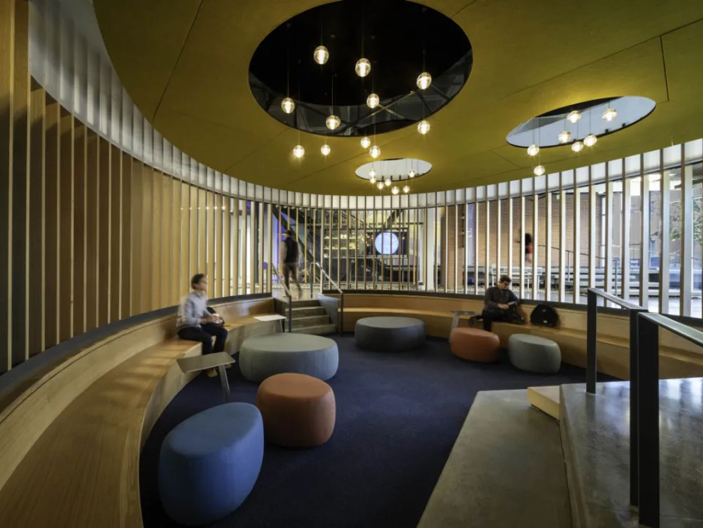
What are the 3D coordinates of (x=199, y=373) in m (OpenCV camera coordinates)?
(-2.17, 1.55, 4.41)

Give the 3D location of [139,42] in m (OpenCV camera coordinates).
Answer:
(-1.56, -1.63, 2.26)

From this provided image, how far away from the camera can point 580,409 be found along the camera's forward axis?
7.78 ft

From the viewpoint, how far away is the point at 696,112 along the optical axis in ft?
12.2

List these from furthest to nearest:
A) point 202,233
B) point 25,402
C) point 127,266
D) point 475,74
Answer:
1. point 202,233
2. point 127,266
3. point 475,74
4. point 25,402

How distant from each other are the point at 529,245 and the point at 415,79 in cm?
471

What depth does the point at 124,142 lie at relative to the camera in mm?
3697

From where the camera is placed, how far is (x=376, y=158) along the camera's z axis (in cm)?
504

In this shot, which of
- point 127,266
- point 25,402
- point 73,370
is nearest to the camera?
point 25,402

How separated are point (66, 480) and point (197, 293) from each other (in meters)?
3.18

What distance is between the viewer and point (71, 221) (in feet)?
8.49

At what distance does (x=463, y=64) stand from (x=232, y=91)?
2.34m

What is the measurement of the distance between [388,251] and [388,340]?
3695 mm

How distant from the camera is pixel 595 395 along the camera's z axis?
260 cm

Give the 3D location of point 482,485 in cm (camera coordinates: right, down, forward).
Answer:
(84, 143, 212)

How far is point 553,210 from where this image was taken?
1151cm

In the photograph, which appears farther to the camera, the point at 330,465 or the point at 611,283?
the point at 611,283

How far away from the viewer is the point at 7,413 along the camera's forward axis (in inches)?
62.6

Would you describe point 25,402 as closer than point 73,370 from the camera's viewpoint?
Yes

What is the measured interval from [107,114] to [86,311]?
2.10m

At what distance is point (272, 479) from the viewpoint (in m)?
2.35

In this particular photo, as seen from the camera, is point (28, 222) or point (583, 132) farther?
point (583, 132)

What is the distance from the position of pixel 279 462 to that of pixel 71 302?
7.28 ft
